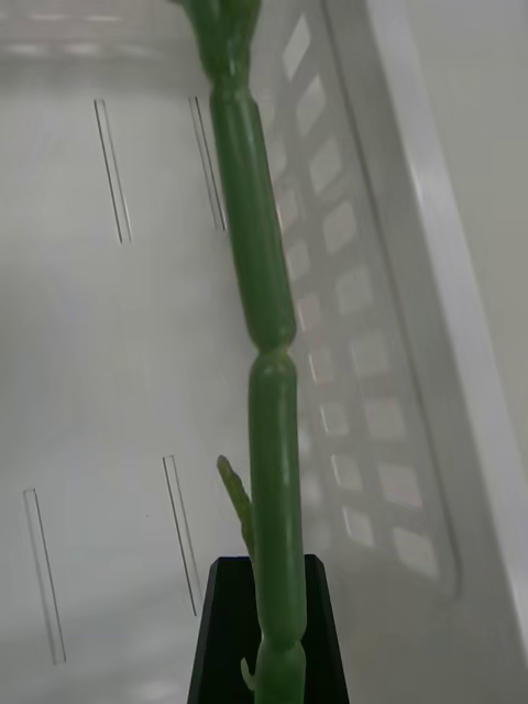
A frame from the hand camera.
Point column 294, row 647 — depth in centimeters? Write numbers in words.
eight centimetres
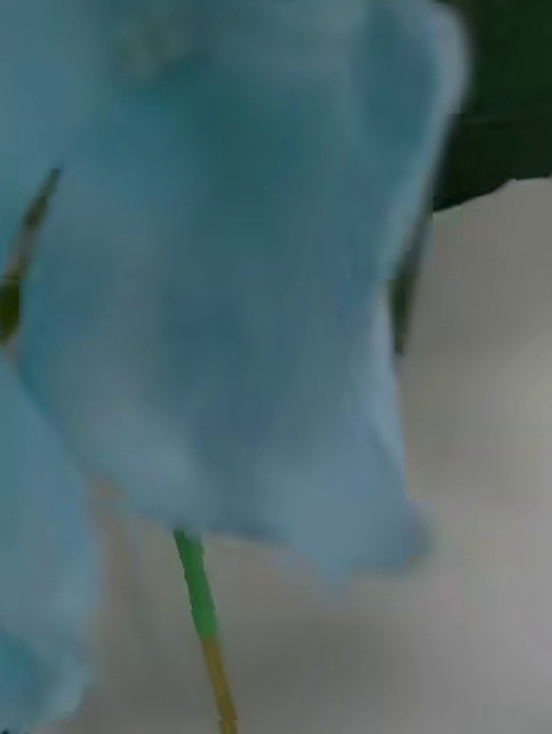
Point column 545, row 335 — depth in centimeters? Write numbers in words.
fourteen centimetres
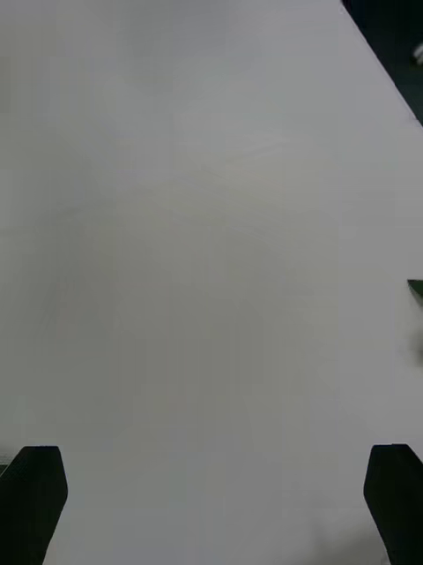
Point column 184, row 174 — depth in centimeters? Write numbers in words.
forty-one centimetres
